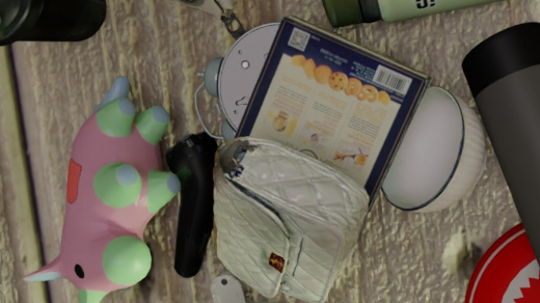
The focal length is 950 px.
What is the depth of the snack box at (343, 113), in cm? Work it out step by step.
Edges: (258, 77), (400, 142)
Actual size: about 14.5 cm
Size in the image = sqrt((400 - 258)^2 + (142 - 77)^2) = 156 px
Depth = focal length * actual size / size in the image = 950 * 14.5 / 156 = 88.3 cm
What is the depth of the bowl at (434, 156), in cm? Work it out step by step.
Edges: (455, 95), (403, 210)
Actual size: about 11.9 cm
Size in the image = sqrt((455 - 403)^2 + (210 - 95)^2) = 126 px
Depth = focal length * actual size / size in the image = 950 * 11.9 / 126 = 89.7 cm
